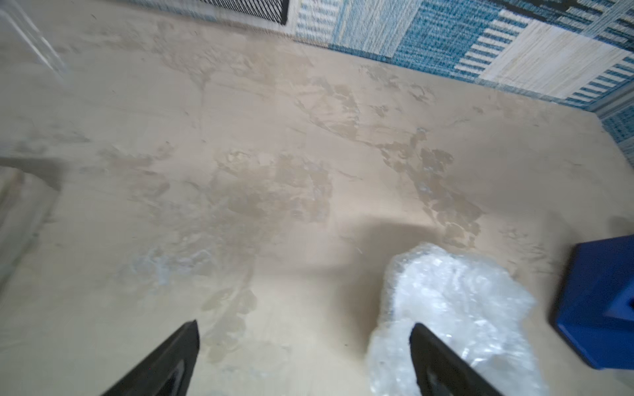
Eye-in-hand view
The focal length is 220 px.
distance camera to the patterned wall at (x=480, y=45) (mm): 422
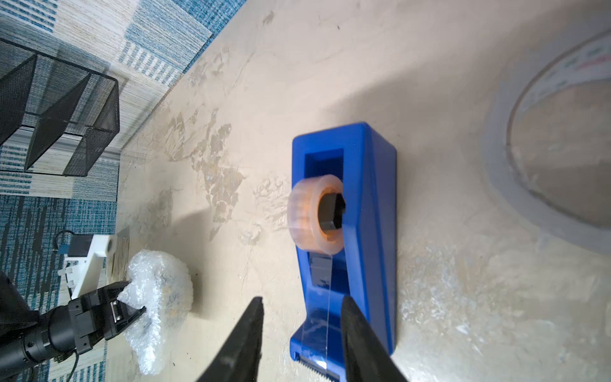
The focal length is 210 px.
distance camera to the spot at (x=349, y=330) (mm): 79
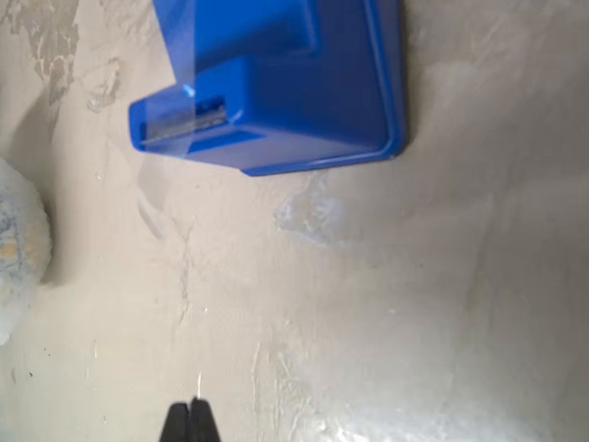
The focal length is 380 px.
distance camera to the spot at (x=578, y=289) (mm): 114
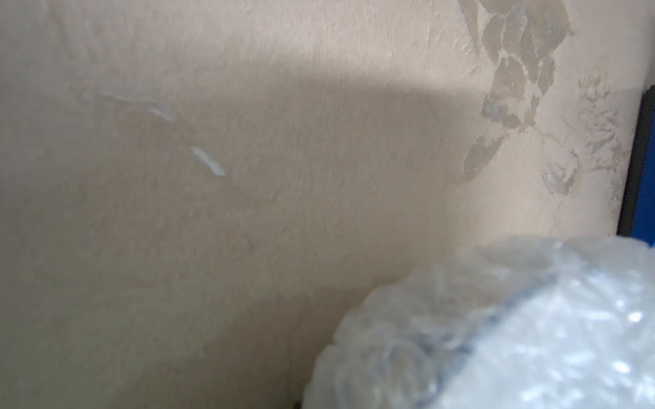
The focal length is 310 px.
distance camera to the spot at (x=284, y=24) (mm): 83
